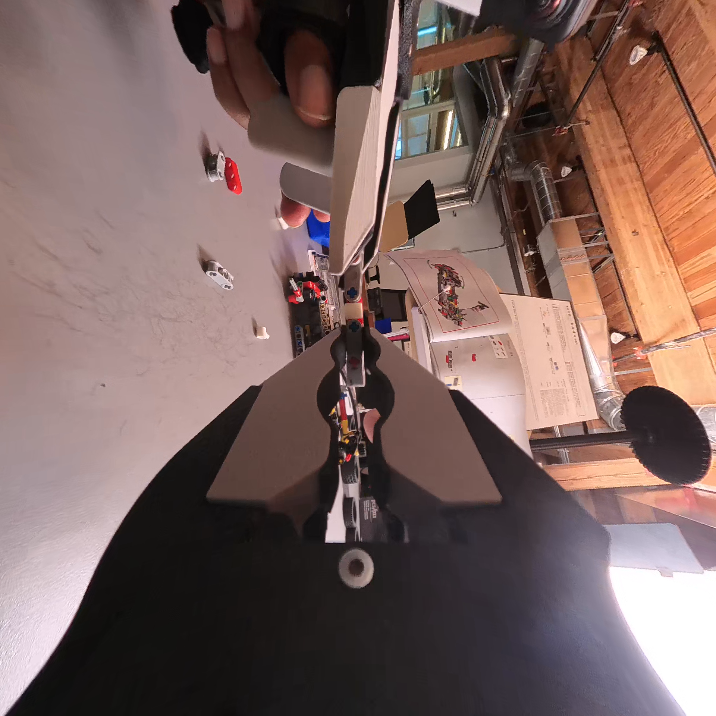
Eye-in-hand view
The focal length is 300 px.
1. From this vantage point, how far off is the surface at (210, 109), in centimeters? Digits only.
21.6
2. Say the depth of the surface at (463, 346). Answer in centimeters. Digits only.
55.9
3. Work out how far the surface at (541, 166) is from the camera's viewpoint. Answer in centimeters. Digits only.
345.1
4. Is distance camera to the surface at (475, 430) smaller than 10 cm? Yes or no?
Yes.
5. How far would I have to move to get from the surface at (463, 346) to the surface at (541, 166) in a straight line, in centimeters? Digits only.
409.6
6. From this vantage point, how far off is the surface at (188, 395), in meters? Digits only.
0.155
